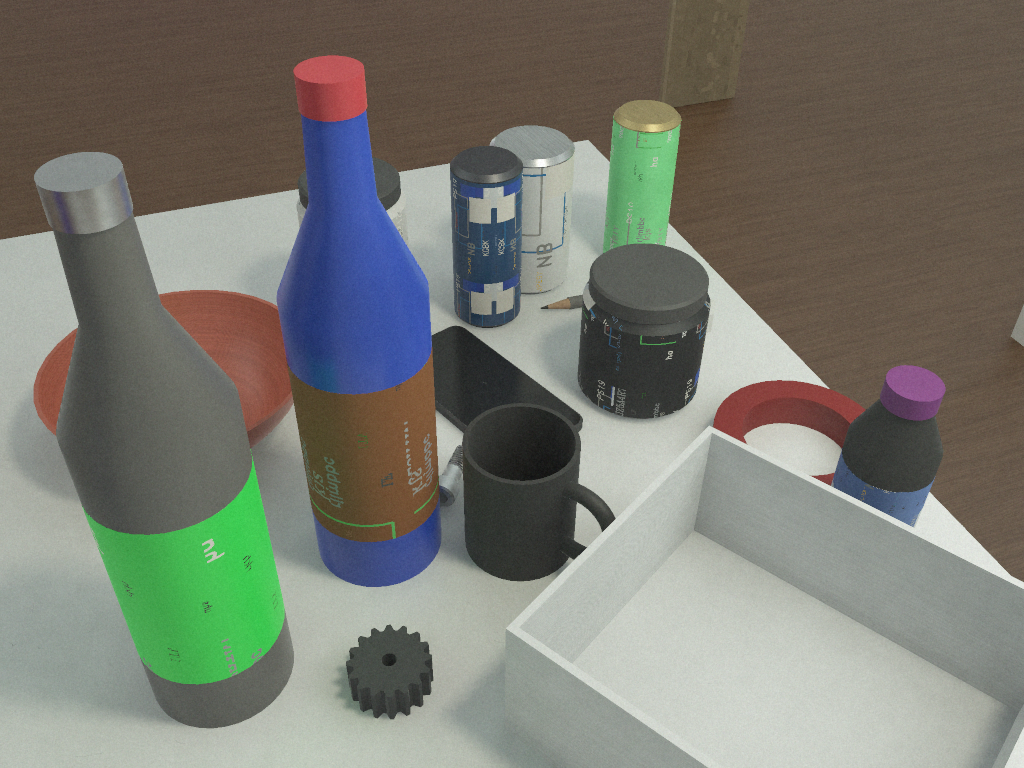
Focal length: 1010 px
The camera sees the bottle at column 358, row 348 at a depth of 482 mm.
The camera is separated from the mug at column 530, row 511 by 562 mm.
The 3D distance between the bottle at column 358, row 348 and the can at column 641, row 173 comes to 389 mm.
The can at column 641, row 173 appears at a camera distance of 794 mm.
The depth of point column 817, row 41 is 3525 mm.
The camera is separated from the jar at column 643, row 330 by 659 mm.
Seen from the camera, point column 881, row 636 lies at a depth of 569 mm.
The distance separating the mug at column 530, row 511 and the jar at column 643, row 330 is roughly 163 mm.
